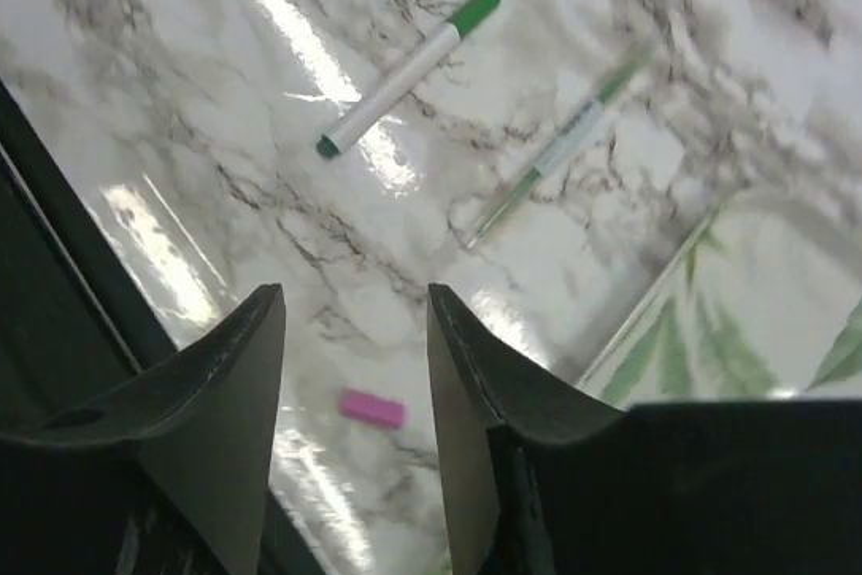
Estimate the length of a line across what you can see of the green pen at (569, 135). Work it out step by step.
Real size ≈ 14.3 cm
Edge pixels: (474, 244), (649, 45)
Size in the image = √((649 − 474)² + (244 − 45)²) = 265 px
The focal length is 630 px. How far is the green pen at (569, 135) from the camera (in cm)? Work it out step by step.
Distance = focal length × real size ÷ size in the image = 630 × 14.3 ÷ 265 = 34.0 cm
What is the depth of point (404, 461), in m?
0.309
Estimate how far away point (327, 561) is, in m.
0.304
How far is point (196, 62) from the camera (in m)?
0.319
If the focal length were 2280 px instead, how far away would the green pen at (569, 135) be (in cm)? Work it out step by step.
Distance = focal length × real size ÷ size in the image = 2280 × 14.3 ÷ 265 = 123.0 cm
